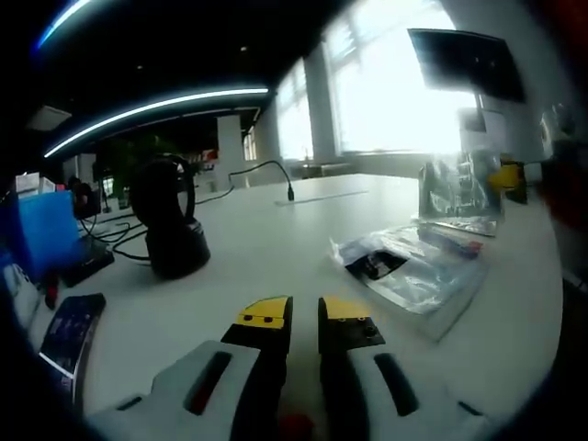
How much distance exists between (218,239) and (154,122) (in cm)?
506.5

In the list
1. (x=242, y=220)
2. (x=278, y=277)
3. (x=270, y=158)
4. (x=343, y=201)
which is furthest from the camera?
(x=270, y=158)

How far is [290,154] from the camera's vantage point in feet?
11.939

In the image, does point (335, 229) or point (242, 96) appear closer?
point (335, 229)

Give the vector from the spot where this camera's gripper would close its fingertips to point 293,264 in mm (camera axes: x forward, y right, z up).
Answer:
(78, -4, -5)

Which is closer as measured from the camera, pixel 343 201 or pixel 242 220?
pixel 242 220

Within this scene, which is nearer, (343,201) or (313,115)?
(343,201)

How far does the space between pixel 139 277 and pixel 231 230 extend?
0.186 m

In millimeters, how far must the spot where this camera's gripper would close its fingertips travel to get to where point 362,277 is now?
69

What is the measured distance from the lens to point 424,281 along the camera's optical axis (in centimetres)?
12.8

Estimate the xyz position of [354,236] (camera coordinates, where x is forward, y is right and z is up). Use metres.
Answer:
(0.261, 0.076, -0.034)

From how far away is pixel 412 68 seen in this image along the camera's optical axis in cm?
103.5

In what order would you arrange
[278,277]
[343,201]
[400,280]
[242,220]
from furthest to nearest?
[343,201], [242,220], [278,277], [400,280]

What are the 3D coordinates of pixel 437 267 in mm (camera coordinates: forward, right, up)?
(136, 123, -50)

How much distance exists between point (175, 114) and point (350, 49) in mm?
4168

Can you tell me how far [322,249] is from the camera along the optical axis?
0.756 ft

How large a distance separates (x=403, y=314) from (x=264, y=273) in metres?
0.135

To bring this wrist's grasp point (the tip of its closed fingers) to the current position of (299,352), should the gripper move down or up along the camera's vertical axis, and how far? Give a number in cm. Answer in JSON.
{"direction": "down", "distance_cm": 3.3}

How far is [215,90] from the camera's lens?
3038mm

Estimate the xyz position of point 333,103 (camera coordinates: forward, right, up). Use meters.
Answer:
(2.085, 0.421, 1.320)

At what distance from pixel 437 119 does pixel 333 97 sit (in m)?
1.419

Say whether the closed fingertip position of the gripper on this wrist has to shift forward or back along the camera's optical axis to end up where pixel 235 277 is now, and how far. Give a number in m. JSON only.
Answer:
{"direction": "forward", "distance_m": 0.055}

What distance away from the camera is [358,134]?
73.39 inches

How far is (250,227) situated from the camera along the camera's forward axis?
0.338 m

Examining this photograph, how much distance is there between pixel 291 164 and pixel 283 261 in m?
3.480

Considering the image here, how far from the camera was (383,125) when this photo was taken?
1522 millimetres

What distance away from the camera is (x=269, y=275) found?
183 millimetres
